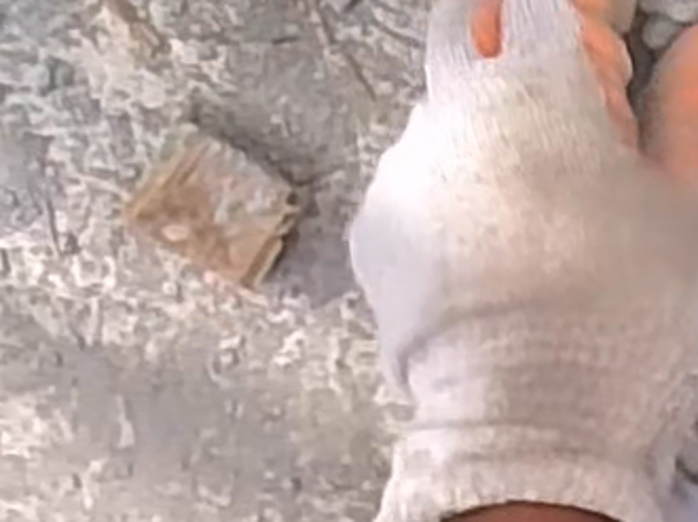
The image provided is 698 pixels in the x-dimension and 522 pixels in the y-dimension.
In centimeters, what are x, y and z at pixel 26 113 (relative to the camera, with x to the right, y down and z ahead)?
(-10.2, -4.7, 43.6)

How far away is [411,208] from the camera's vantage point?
34.2 centimetres

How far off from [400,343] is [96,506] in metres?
0.153

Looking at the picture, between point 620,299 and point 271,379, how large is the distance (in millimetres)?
158

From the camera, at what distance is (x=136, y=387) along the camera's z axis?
45.2cm

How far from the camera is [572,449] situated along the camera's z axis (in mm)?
314

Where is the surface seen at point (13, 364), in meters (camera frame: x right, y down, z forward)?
(-0.109, 0.034, 0.449)

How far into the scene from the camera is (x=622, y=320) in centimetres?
32.2

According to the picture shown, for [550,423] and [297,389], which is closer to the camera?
[550,423]

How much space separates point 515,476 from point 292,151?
164mm

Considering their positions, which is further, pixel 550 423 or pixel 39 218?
pixel 39 218

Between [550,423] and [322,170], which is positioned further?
[322,170]

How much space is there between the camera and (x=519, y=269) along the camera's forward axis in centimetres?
32.2

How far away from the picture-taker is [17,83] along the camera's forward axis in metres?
0.435

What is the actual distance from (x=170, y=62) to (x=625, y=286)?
0.178m

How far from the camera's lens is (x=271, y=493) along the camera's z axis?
1.498 feet

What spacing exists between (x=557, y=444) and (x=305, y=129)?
0.162m

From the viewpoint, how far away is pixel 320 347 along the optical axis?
1.482ft

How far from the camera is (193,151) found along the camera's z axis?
414 mm

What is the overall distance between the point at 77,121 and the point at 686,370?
8.18 inches

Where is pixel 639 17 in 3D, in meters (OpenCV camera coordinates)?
(0.075, -0.063, 0.372)
